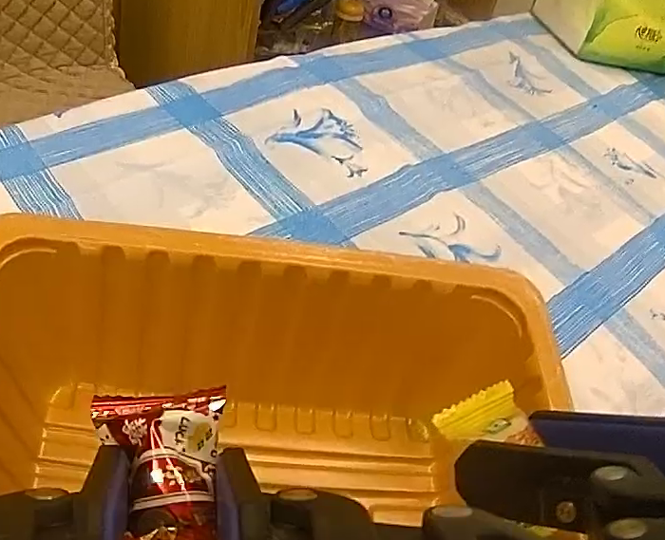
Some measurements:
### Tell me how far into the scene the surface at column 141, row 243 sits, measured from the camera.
Roughly 240 mm

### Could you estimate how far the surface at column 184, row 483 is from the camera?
Roughly 144 mm

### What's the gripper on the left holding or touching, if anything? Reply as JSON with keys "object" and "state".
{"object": "red and white wrapped snack", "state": "between the gripper fingers"}

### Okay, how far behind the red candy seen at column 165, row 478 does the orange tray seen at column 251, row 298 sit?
Roughly 111 mm

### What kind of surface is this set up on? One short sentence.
It's a table covered with a white cloth that has blue stripes and blue flower prints.

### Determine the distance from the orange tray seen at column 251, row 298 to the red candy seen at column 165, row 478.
Roughly 116 mm

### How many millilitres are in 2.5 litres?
2500 ml

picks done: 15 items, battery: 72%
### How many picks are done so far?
15 items

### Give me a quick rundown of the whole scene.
An orange plastic tray sits on a table with a patterned cloth, and two dark grippers reach in from the bottom of the view. A shiny wrapped item is at the left gripper and a yellow wrapper is near the right one. Behind the table there's a quilted tan seat or cushion, some clutter, and a green package at the top right.

